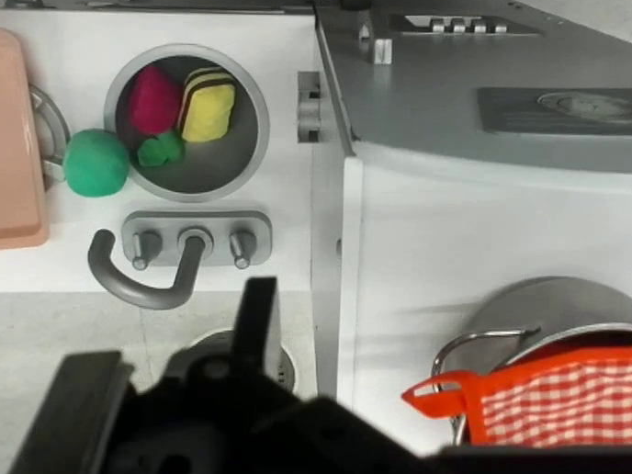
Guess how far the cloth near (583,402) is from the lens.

approx. 11.3in

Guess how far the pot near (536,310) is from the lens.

approx. 11.8in

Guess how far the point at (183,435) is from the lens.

approx. 4.0in

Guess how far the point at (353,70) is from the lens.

approx. 16.6in

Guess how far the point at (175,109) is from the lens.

approx. 27.4in

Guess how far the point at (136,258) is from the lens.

approx. 26.8in

